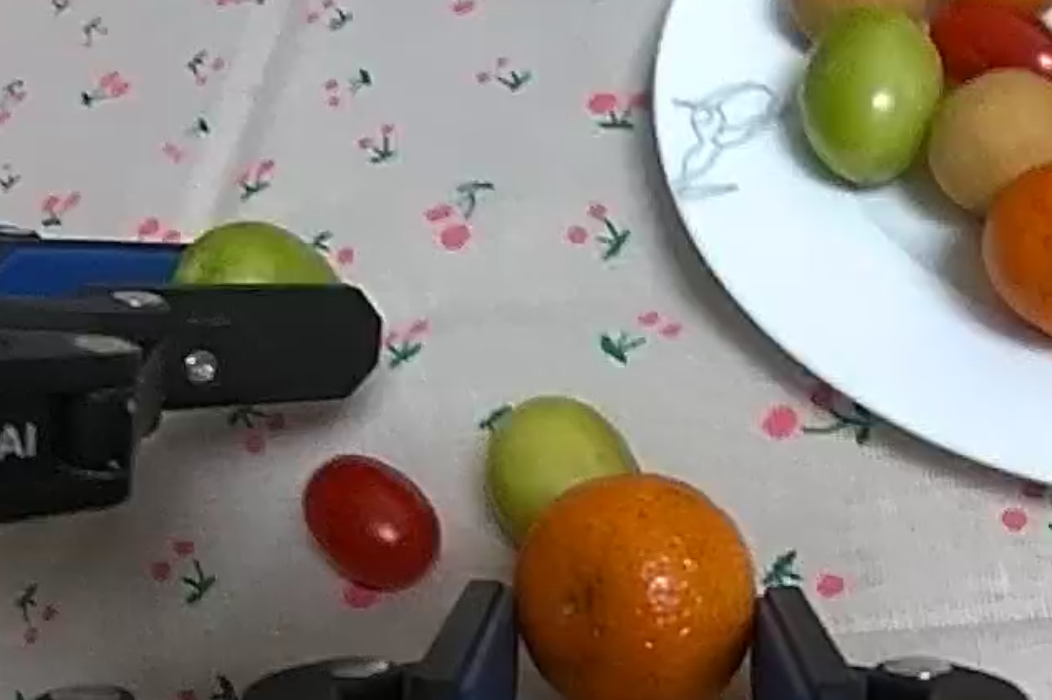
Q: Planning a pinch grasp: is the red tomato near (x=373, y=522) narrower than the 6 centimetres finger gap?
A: yep
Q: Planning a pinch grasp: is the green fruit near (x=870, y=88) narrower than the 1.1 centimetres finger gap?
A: nope
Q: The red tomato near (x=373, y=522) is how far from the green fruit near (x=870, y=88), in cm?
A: 11.4
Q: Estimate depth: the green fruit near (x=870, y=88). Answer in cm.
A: 21.2
